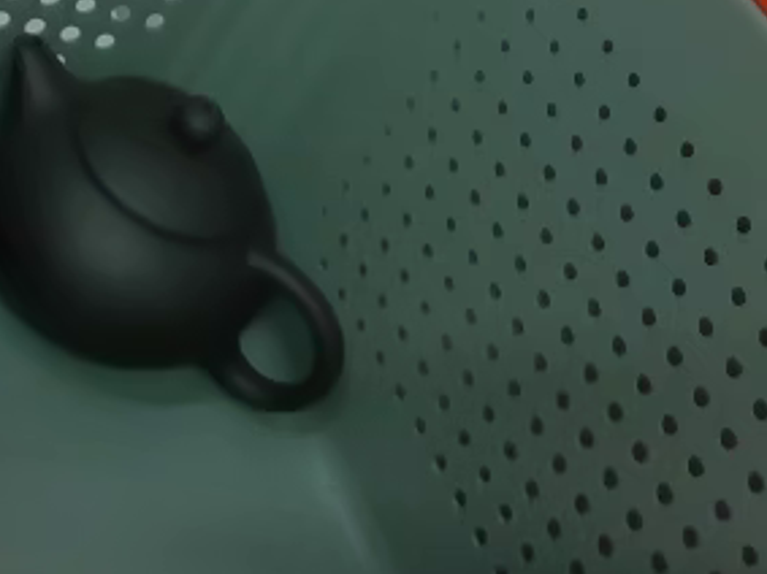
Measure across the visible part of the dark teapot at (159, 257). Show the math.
Real size ≈ 6.8 cm
Edges: (122, 363), (214, 105)
Size in pixels = √((214 - 122)² + (363 - 105)²) = 274 px
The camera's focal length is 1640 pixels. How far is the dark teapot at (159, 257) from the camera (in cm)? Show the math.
Distance from the camera = focal length · real size / size in pixels = 1640 · 6.8 / 274 = 40.7 cm
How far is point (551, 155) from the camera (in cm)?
37.2
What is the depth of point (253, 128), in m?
0.441
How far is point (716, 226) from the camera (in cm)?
33.8
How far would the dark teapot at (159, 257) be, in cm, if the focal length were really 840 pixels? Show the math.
Distance from the camera = focal length · real size / size in pixels = 840 · 6.8 / 274 = 20.8 cm
